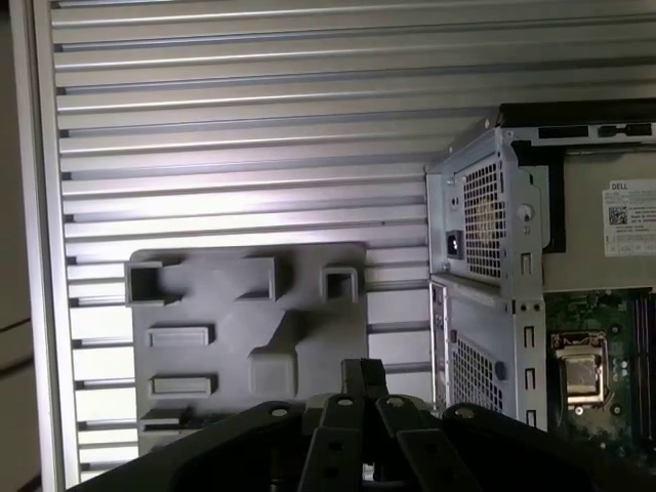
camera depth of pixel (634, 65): 371 mm
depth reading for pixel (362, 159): 376 mm
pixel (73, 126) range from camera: 376 mm
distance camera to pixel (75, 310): 380 mm
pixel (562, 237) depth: 210 mm
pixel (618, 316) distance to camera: 368 mm
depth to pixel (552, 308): 367 mm
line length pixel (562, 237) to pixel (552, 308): 186 mm
